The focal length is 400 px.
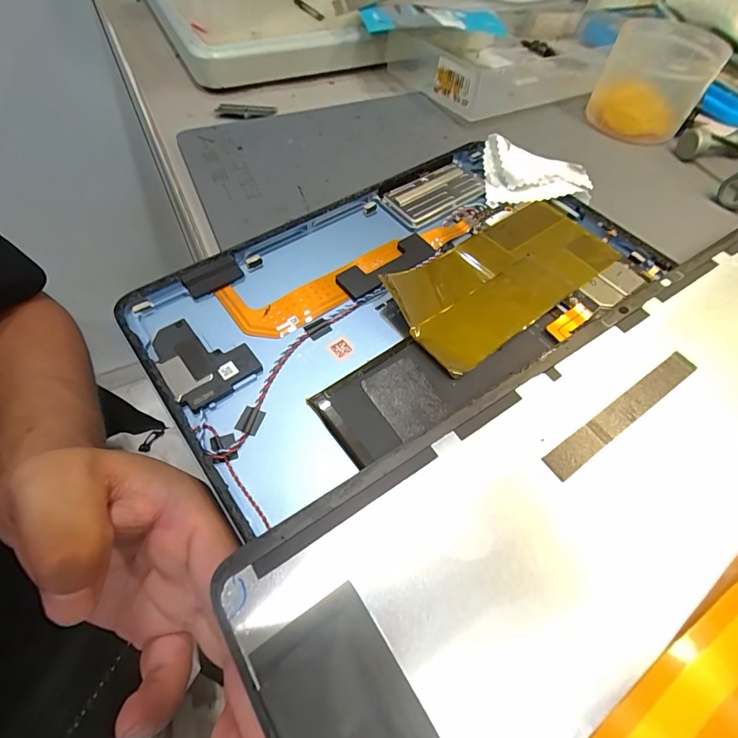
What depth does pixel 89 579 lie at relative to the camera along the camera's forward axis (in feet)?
0.402

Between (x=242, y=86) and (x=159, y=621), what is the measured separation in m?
0.322

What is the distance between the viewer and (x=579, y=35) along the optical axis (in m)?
0.374

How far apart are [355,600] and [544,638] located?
2.07 inches

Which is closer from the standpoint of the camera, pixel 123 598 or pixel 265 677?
pixel 265 677

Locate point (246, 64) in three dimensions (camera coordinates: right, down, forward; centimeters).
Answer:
(-8.5, -21.2, 27.8)

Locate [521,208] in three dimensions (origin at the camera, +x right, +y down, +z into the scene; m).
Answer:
(0.082, -0.086, 0.214)

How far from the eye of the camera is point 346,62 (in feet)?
0.975

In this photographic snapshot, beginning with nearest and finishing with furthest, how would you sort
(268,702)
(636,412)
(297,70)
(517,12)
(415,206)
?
(268,702)
(636,412)
(415,206)
(297,70)
(517,12)

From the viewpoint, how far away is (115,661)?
278mm

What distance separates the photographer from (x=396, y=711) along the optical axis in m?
0.096

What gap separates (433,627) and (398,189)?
0.196 meters

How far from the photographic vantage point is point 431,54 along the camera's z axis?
31.2 cm

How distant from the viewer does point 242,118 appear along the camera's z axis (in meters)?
0.266

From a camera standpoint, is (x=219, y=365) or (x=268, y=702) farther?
(x=219, y=365)

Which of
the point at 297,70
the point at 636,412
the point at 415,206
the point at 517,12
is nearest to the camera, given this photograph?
the point at 636,412

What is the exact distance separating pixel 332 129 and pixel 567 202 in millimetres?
152

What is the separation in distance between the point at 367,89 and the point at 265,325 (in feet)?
0.793

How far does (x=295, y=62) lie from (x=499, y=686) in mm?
361

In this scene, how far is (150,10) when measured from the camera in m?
0.369

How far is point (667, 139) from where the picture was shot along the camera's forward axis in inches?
10.67

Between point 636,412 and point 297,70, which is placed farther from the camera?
point 297,70

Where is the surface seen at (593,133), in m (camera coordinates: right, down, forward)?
(0.156, -0.164, 0.279)
